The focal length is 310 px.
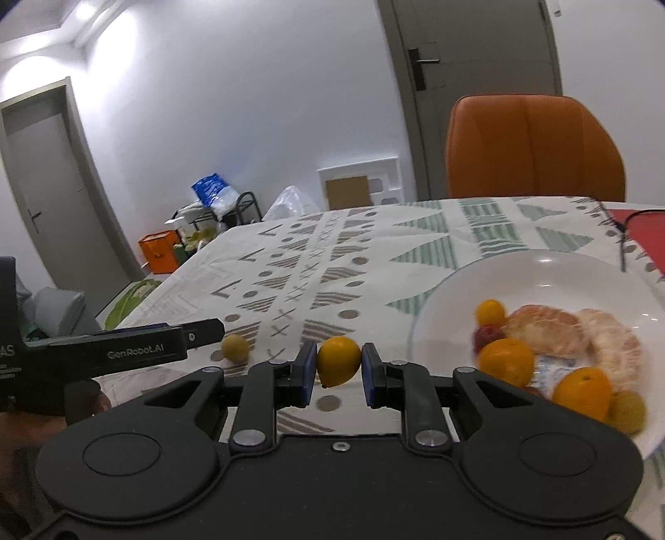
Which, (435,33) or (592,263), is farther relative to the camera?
(435,33)

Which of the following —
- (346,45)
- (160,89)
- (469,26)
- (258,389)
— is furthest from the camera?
(160,89)

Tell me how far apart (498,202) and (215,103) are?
1.832m

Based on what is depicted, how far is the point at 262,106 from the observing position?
61.76 inches

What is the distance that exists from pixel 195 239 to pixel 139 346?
210.0cm

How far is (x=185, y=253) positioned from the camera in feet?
6.720

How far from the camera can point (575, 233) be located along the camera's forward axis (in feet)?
0.991

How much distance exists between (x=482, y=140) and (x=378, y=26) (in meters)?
1.135

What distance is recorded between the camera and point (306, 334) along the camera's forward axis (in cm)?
27.4

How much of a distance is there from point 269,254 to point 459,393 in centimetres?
39.3

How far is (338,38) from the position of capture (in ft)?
4.147

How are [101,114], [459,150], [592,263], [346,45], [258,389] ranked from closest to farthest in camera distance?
[258,389] < [592,263] < [459,150] < [346,45] < [101,114]

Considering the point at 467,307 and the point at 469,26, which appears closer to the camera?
the point at 467,307

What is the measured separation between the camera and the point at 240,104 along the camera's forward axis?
158.4 cm

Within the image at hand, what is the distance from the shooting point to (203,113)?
165.7 centimetres

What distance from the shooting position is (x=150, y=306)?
394 millimetres

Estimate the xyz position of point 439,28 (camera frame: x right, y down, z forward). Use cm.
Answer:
(48.0, -120.7, 111.2)

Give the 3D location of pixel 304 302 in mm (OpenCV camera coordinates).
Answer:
(-38, 28, 312)

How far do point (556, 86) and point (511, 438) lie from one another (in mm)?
1791

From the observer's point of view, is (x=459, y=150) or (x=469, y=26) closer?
(x=459, y=150)

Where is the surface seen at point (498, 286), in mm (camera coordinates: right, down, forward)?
(129, 10, 234)

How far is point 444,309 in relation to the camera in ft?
0.729

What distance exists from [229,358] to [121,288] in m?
2.788
